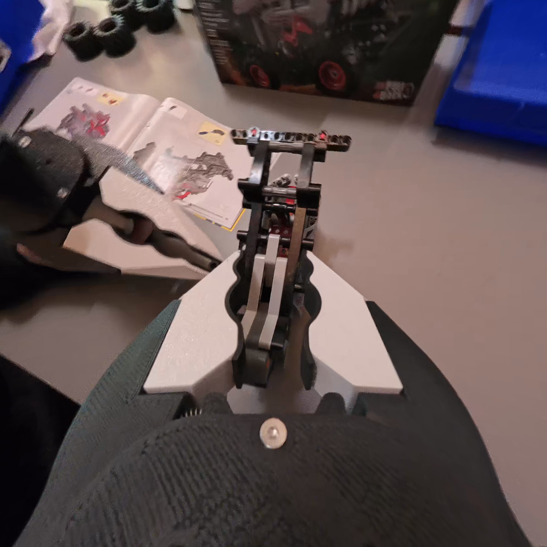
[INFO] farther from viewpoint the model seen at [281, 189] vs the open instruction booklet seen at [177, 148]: The open instruction booklet.
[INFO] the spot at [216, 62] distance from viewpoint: 30.8 cm.
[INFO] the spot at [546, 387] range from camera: 18.3 cm.
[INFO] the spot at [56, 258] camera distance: 15.3 cm.
